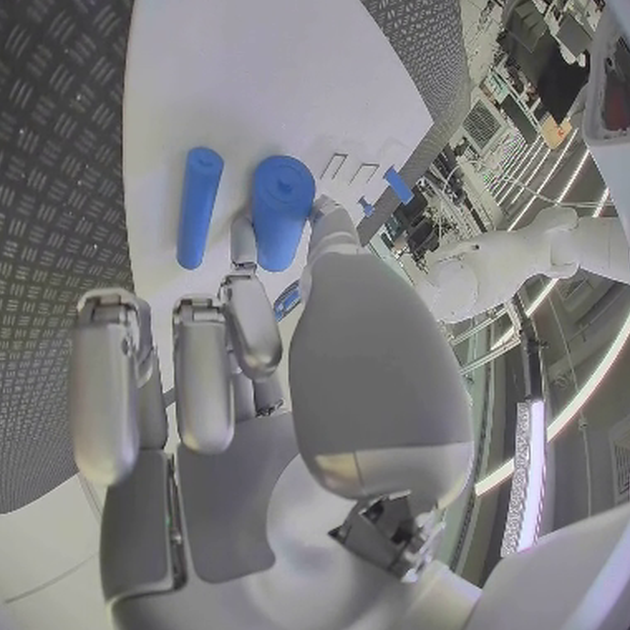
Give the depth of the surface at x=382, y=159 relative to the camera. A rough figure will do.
About 23 cm
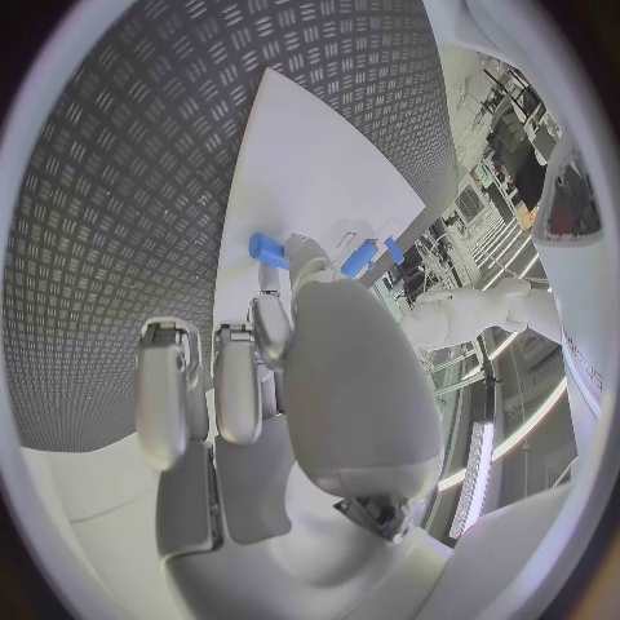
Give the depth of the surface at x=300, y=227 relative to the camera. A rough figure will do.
About 13 cm
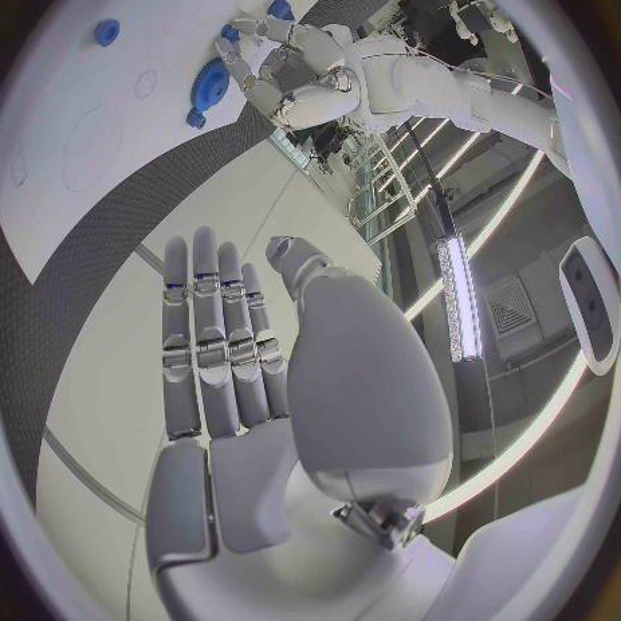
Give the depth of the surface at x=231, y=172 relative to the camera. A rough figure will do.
About 86 cm
